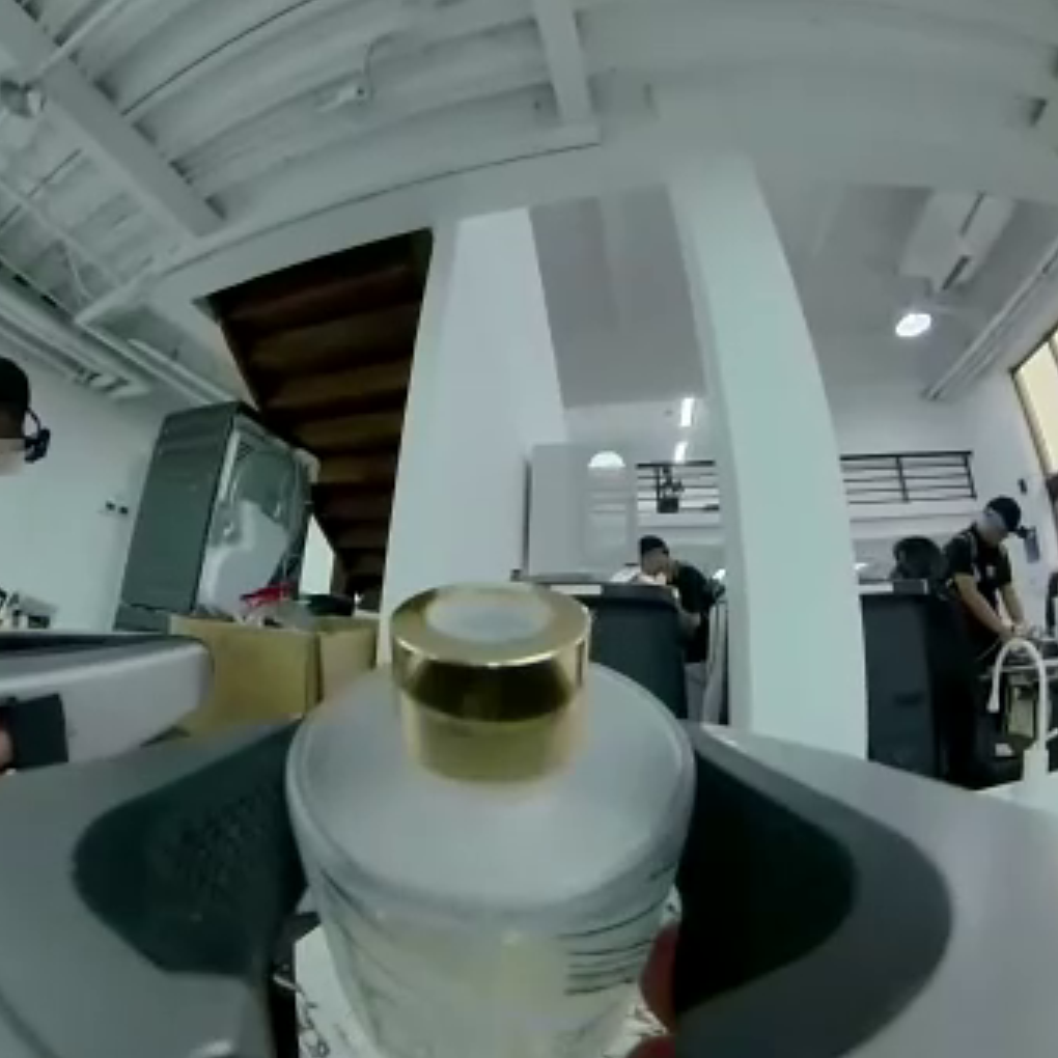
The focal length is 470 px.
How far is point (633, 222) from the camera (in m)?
4.385
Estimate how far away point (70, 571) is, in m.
2.354
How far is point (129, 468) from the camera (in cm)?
280.4
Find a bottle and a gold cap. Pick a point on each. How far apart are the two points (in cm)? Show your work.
Bottle: at (490, 798), depth ≈ 6.0 cm
Gold cap: at (483, 661), depth ≈ 5.7 cm
Offset across the image ≈ 2.2 cm
Depth offset = 6.0 - 5.7 = 0.3 cm
Total distance = sqrt(offset across the image^2 + depth offset^2) = sqrt(2.2^2 + 0.3^2) = 2.2 cm
